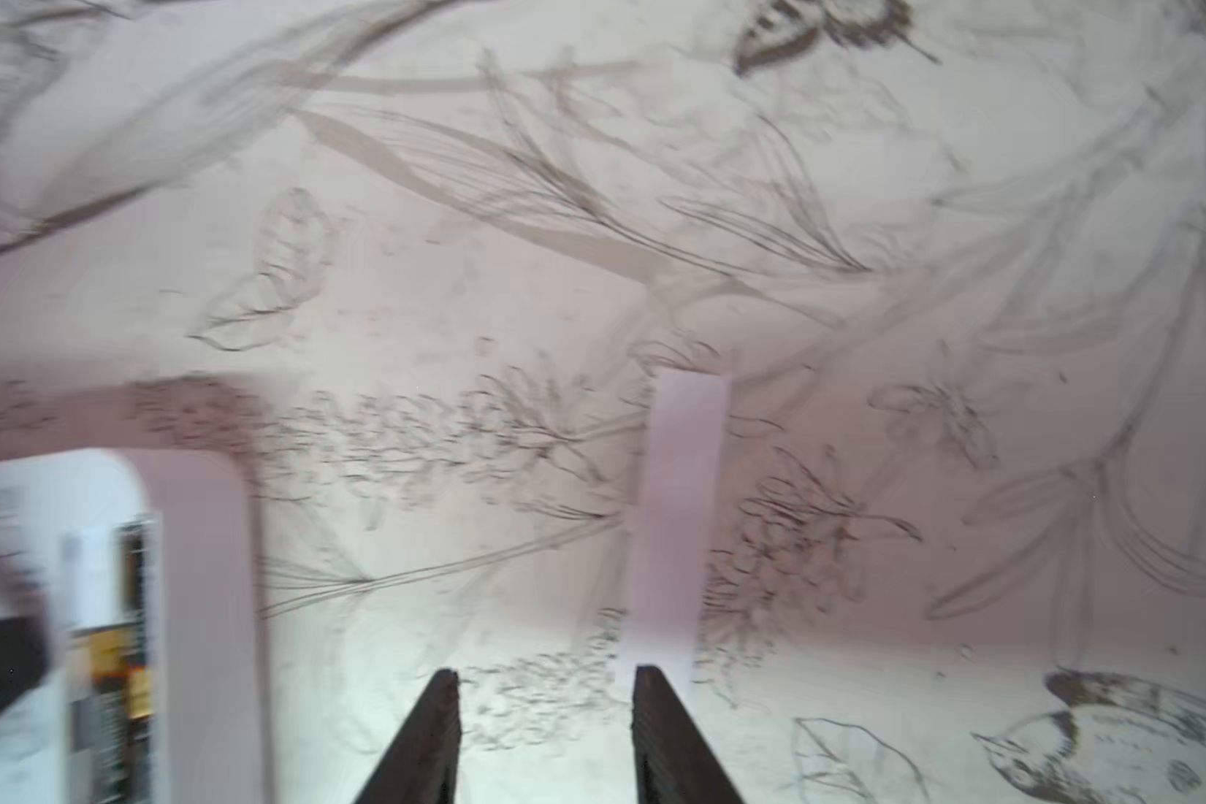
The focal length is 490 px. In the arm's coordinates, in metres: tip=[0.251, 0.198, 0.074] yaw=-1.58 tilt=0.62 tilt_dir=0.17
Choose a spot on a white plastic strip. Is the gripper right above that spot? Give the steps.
White plastic strip: at (670, 522)
Spot straight below the gripper: (574, 616)
Offset right in the image ~ 0.032 m
Offset up in the image ~ 0.028 m
Image right, in the arm's axes = (cos(yaw), sin(yaw)) = (cos(-1.58), sin(-1.58)) = (-0.009, -1.000)
Image up, in the arm's axes = (-sin(yaw), cos(yaw)) = (1.000, -0.009)
Move = offset right * image right + offset up * image up = 0.032 * (-0.009, -1.000) + 0.028 * (1.000, -0.009) = (0.028, -0.032) m
Target = tip + move = (0.251, 0.198) + (0.028, -0.032) = (0.279, 0.166) m
Distance to move = sqrt(0.028**2 + (-0.032)**2) = 0.043 m
Lined up (within 0.02 m)? 0.043 >= 0.02, so no
